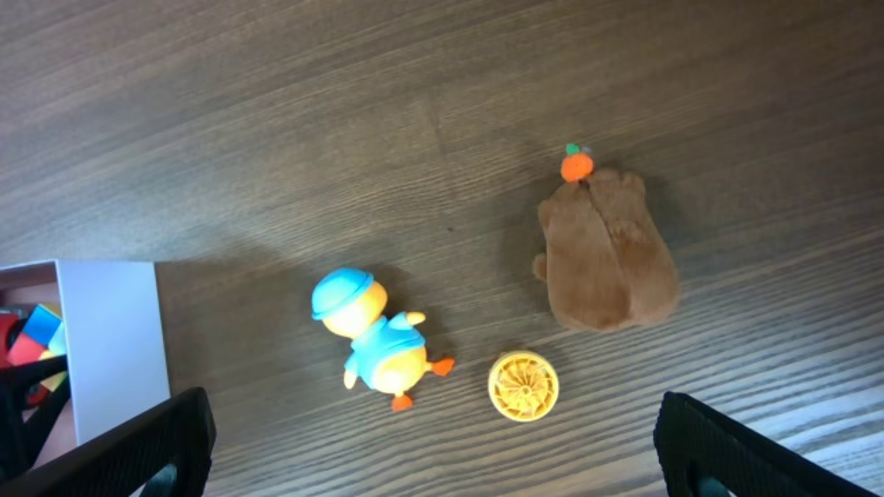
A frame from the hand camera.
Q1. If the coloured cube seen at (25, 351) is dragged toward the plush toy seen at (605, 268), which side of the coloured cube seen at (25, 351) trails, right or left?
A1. left

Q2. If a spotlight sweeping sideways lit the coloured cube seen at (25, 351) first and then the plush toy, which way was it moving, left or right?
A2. right

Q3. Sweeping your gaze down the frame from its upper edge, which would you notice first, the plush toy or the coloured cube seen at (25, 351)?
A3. the plush toy

